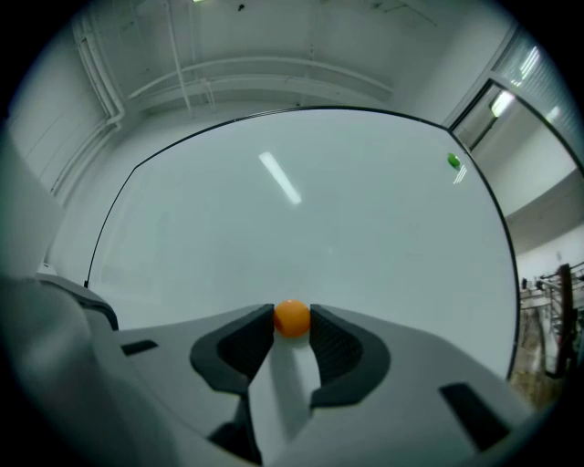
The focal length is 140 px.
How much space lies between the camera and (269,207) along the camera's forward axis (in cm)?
15.8

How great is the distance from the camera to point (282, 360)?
3.83 inches

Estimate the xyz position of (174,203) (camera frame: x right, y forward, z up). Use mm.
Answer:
(-209, 196, 52)

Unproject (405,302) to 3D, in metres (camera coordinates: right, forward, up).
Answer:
(0.103, 0.098, -0.064)

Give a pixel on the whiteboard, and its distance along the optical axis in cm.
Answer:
(273, 228), 14.7 cm

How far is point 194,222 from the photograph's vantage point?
6.70 inches

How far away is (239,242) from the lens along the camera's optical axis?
14.7 cm

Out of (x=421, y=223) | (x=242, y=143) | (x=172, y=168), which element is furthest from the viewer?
(x=172, y=168)

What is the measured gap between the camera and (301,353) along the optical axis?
0.10 m

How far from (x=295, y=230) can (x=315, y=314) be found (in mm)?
82

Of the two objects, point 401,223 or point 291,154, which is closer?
point 401,223

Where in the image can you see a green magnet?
(454, 162)

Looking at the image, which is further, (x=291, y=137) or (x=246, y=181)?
(x=291, y=137)

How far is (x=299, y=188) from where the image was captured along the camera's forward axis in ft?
0.53

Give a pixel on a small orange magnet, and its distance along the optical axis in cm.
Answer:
(293, 317), 10.0 cm

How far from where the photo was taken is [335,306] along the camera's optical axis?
0.357 ft

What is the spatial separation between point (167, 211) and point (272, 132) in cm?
24.0

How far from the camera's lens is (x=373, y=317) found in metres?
0.10

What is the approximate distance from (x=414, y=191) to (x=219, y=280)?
0.26 meters

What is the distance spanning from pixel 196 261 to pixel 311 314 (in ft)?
0.47
